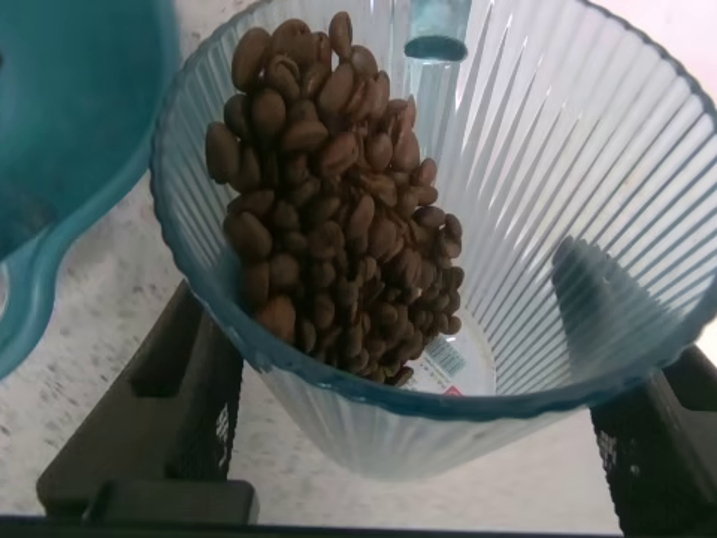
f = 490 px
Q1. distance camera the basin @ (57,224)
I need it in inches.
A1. Its depth is about 4.9 inches.

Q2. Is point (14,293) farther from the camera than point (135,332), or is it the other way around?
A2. Point (135,332), by depth.

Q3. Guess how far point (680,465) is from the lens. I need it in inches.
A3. About 2.9 inches from the camera.

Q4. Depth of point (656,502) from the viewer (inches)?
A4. Its depth is about 3.1 inches.

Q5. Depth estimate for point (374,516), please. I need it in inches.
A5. 12.1 inches.

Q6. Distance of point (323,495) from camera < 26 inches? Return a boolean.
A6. True

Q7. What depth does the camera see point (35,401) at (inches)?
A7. Point (35,401) sits about 7.5 inches away.

